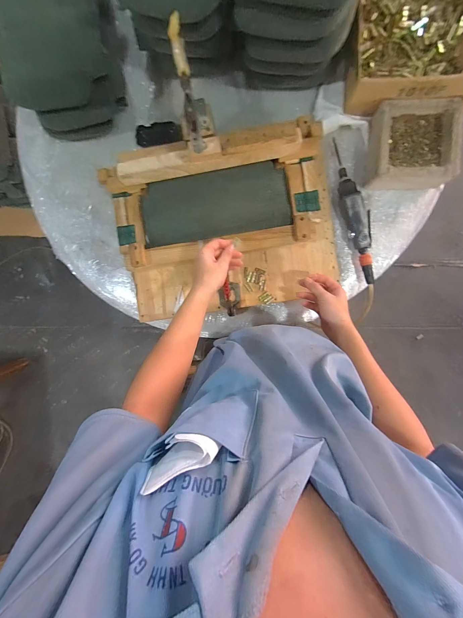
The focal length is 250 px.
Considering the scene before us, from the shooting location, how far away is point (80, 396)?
1.637 meters

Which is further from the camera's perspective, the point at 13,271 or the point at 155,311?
the point at 13,271

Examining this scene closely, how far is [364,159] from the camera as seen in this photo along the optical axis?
63.2cm

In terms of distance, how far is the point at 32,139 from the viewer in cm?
70.3

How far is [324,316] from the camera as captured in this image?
0.527 m

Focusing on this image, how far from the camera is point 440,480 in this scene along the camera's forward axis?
0.730ft

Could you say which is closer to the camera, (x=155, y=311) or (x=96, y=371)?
(x=155, y=311)

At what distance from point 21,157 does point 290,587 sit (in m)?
1.062

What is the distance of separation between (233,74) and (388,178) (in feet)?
1.509

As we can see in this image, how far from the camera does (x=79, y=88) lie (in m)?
0.567

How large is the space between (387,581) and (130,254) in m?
0.652

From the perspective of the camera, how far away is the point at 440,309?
1356mm

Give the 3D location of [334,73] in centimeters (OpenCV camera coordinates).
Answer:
(25.1, -57.3, 60.9)

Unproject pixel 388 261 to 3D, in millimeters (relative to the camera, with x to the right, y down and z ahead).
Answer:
(406, -122, 650)

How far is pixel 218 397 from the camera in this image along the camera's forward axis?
0.328m

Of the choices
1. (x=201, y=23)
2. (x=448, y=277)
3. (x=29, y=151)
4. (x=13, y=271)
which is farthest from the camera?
(x=13, y=271)

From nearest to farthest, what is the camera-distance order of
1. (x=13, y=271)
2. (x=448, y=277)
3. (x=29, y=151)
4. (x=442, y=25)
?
(x=442, y=25)
(x=29, y=151)
(x=448, y=277)
(x=13, y=271)

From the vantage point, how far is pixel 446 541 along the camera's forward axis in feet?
0.547

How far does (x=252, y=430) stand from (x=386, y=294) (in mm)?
1387

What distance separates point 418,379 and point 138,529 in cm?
171.2

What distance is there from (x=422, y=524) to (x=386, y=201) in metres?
0.683

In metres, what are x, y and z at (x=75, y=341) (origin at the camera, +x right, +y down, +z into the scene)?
(-0.997, 0.210, 1.607)

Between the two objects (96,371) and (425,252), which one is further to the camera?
(96,371)
